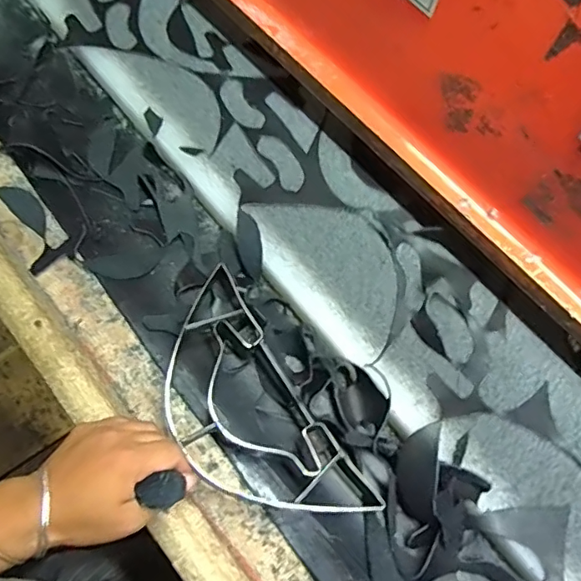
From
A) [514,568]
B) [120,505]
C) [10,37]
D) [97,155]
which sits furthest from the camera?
[10,37]

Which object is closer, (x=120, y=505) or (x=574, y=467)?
(x=120, y=505)

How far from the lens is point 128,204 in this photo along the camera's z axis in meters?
0.588

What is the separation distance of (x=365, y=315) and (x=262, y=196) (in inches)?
6.74

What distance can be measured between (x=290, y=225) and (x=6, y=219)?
0.991 feet

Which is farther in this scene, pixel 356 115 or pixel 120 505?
pixel 356 115

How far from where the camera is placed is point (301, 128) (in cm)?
61.9

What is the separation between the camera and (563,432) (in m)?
0.498

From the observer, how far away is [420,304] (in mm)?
535

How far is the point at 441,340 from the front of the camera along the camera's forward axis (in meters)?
0.523

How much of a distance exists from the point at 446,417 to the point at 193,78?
0.478 metres

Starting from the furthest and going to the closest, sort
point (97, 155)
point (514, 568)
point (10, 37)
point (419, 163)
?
point (10, 37), point (97, 155), point (419, 163), point (514, 568)

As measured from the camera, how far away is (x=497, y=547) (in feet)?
1.503

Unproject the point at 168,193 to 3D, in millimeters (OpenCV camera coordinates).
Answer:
(-138, -110, 597)

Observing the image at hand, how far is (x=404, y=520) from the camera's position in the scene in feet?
1.597

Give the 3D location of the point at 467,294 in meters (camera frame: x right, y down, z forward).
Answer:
(0.182, 0.004, 0.544)

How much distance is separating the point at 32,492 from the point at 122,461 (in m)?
0.067

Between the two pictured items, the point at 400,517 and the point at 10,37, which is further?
the point at 10,37

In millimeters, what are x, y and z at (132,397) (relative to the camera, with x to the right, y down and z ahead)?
(-149, 101, 498)

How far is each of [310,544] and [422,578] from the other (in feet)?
0.337

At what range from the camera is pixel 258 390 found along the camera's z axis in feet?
1.710

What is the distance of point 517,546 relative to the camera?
1.483ft

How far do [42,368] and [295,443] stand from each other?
23.8 cm
